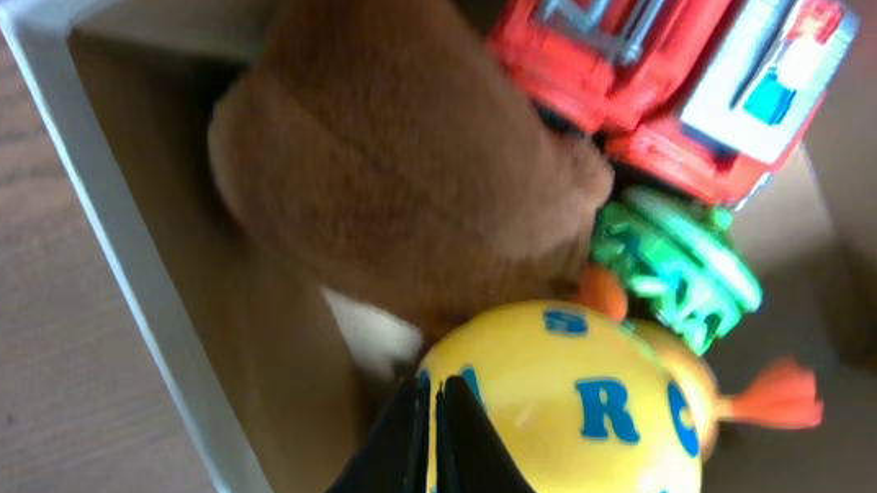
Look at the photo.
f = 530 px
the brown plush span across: 6.2 centimetres
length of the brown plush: 9.0 centimetres
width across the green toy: 4.5 centimetres
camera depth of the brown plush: 10.9 centimetres
